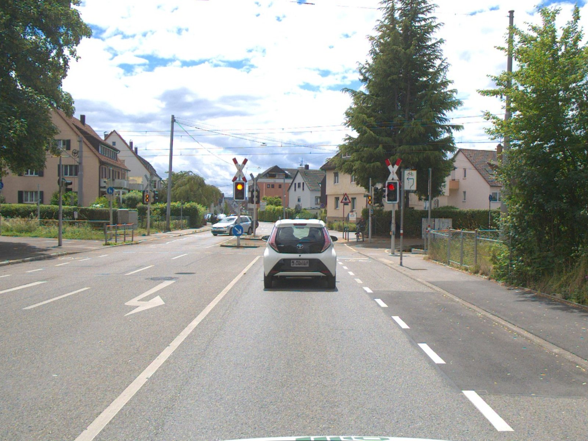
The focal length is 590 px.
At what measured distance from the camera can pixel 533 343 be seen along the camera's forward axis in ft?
24.4

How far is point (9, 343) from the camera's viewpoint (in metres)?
7.42

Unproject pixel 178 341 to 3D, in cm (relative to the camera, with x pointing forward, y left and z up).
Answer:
(738, 143, -142)

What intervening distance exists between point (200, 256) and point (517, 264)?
13.4 metres

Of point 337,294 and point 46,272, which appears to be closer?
point 337,294

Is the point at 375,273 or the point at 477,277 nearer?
the point at 477,277

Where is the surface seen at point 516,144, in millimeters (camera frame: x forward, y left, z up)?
(13818, -5234, 1712)

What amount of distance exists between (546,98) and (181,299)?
26.3ft

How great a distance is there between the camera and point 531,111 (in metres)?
12.0

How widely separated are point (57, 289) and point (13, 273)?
14.8 ft

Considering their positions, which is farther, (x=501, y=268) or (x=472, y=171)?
(x=472, y=171)

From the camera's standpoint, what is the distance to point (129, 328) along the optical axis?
27.2 ft

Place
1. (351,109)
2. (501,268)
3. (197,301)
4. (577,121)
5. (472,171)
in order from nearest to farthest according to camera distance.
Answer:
(197,301) < (577,121) < (501,268) < (351,109) < (472,171)

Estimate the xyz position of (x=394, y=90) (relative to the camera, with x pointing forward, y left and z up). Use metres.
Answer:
(41.05, -7.02, 8.59)

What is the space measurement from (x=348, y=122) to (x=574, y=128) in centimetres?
3079

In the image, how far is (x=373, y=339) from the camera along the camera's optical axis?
7708 mm

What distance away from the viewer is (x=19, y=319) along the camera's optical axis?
29.8ft

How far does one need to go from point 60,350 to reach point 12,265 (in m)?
13.8

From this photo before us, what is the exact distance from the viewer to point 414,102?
40719 millimetres

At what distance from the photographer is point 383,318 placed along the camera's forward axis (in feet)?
30.3

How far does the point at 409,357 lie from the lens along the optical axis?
6501mm

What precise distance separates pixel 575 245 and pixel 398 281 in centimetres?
412

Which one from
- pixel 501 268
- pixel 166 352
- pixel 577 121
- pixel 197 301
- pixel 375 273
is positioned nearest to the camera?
pixel 166 352
